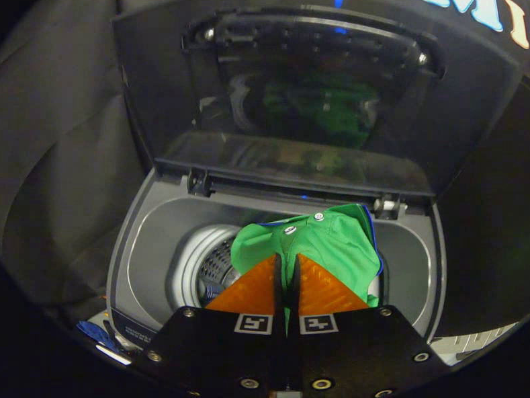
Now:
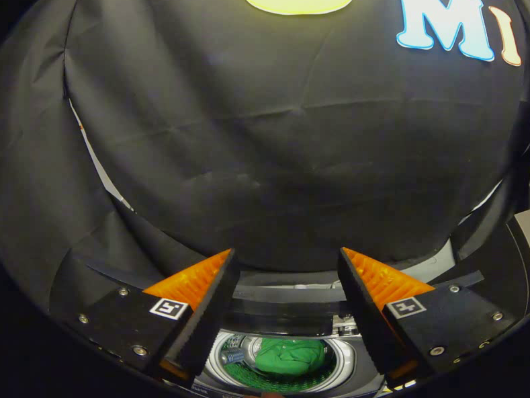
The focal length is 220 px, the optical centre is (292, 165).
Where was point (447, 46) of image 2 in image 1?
[461, 9]
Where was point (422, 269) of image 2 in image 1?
hidden
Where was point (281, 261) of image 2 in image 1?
hidden
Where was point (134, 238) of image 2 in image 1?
[131, 130]
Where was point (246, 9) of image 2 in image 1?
out of view
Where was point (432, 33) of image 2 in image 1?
out of view
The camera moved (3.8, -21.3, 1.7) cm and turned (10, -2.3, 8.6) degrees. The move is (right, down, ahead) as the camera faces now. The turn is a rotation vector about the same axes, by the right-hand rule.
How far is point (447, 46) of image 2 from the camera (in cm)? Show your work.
Match in image 1: (461, 9)
Lens distortion: too large to triangulate
Depth ≈ 42.4 cm
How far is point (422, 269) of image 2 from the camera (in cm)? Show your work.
Match in image 1: hidden, so can't triangulate
Depth ≈ 96.9 cm
